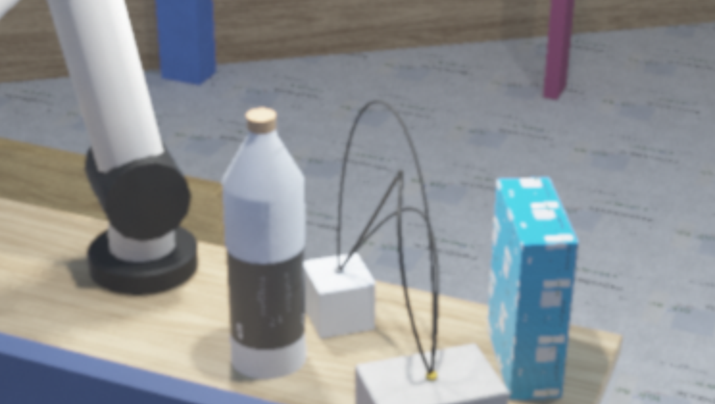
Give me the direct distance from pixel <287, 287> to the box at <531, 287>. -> 0.27 m
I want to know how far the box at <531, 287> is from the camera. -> 1.42 m
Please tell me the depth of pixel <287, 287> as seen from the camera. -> 1.48 m
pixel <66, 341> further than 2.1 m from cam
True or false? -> false
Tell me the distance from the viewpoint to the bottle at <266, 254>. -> 1.45 m
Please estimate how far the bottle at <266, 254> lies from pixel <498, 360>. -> 0.31 m
